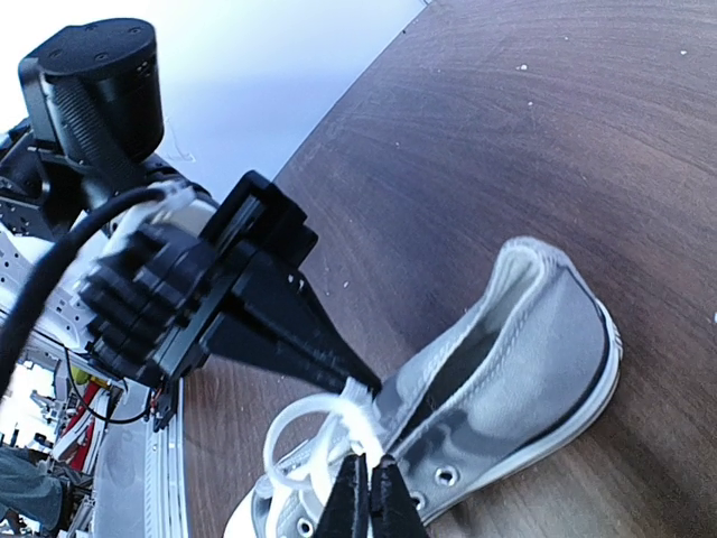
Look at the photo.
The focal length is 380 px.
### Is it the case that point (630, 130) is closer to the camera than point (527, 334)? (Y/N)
N

